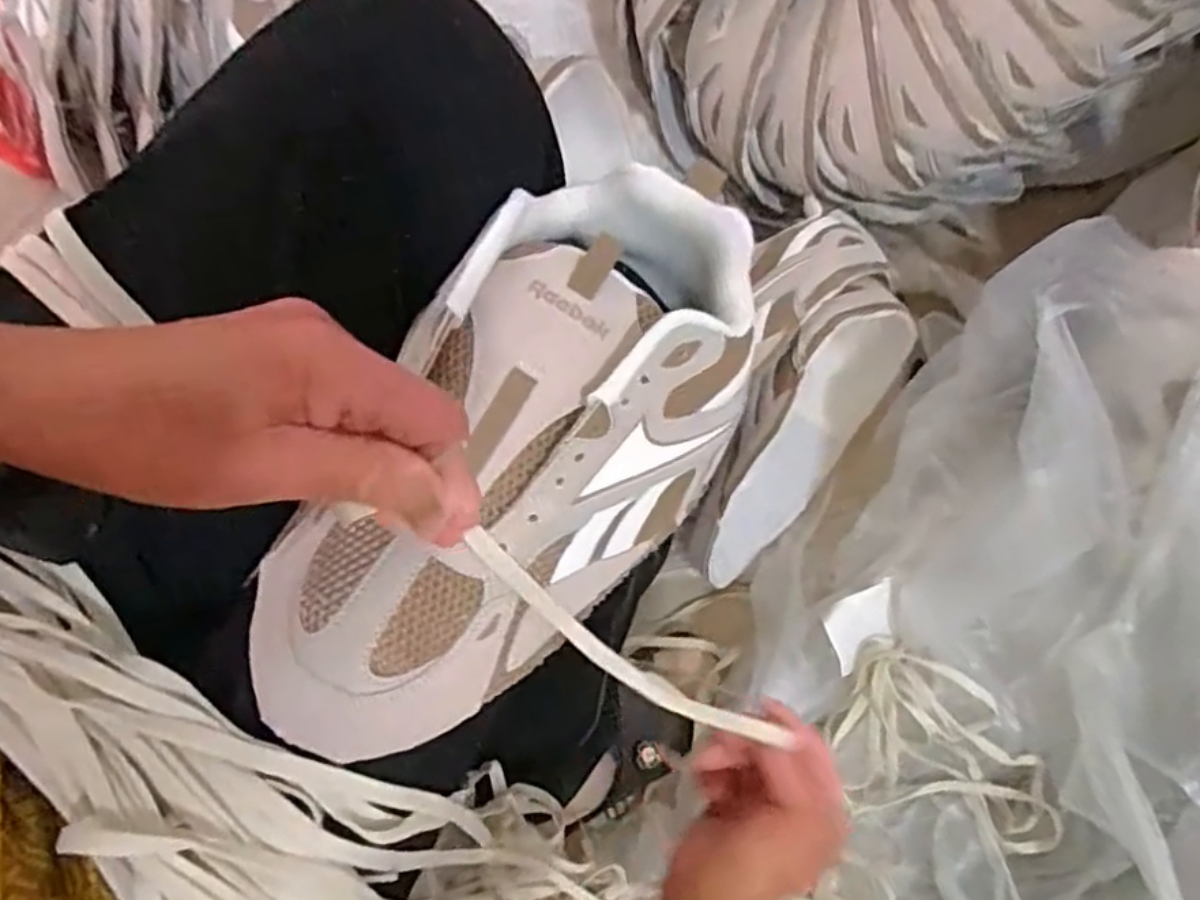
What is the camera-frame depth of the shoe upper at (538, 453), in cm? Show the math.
Edge pixels: (696, 191), (333, 763)
True span across the view ≈ 26.4 cm
Span in the image = √((696 - 333)² + (763 - 191)²) = 677 px
Focal length ≈ 810 px
Distance = focal length × true span / span in the image = 810 × 26.4 / 677 = 31.6 cm
